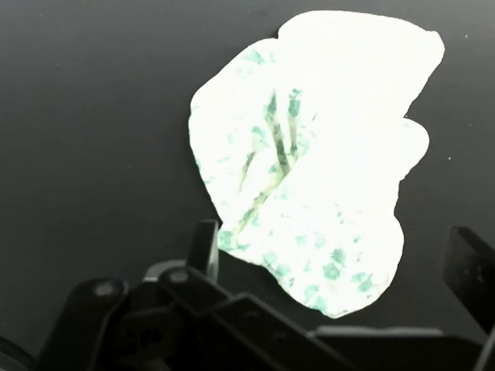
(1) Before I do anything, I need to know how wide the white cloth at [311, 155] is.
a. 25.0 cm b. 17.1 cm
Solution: b
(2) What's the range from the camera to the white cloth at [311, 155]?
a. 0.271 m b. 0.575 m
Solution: a
